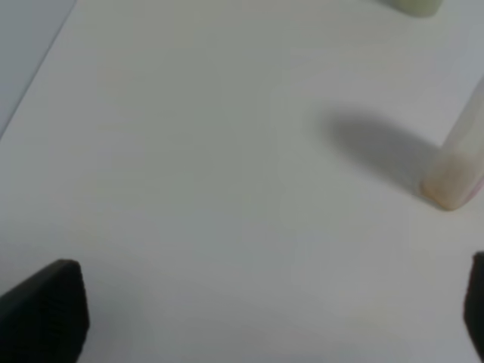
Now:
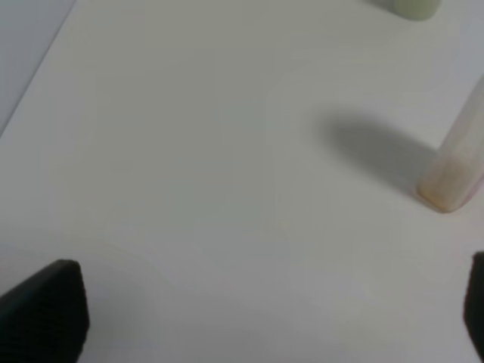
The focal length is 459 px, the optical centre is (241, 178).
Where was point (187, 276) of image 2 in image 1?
[187, 274]
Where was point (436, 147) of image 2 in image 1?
[439, 145]
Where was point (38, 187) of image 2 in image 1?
[39, 184]
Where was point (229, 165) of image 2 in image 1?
[230, 163]
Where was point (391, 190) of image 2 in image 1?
[393, 189]
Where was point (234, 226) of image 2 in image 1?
[234, 224]
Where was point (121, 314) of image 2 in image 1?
[121, 312]
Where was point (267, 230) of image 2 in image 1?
[268, 228]
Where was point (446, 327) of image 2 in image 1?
[448, 326]
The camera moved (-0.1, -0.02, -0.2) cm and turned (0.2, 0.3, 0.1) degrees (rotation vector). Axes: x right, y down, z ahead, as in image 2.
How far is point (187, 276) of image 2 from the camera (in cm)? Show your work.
Same point in image 1: (187, 274)
Lens distortion: small
Corrected for the turn = (187, 274) rotated by (-0.2, -0.3, -0.1) degrees = (185, 276)
Disparity in x = 185 - 187 = -2 px, too small to triangulate
Estimated depth ≈ 32.9 cm
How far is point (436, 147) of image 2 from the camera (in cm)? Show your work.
Same point in image 1: (439, 145)
Lens distortion: small
Corrected for the turn = (439, 145) rotated by (-0.2, -0.3, -0.1) degrees = (436, 146)
Disparity in y = 146 - 147 = -1 px, too small to triangulate
Estimated depth ≈ 41.5 cm
